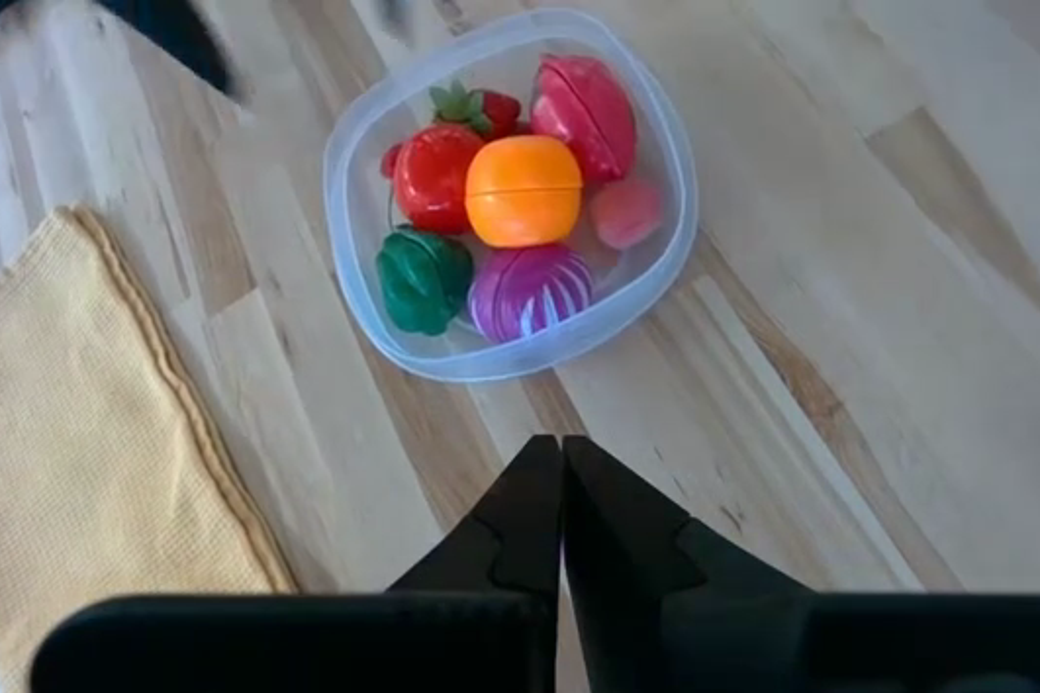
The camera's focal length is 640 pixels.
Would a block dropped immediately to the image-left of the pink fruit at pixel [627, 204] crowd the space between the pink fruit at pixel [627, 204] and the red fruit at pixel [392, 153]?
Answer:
yes
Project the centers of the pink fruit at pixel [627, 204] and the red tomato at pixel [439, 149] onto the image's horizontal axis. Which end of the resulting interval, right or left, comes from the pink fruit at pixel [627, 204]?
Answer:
right
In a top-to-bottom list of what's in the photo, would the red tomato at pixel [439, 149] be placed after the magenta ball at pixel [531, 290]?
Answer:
no
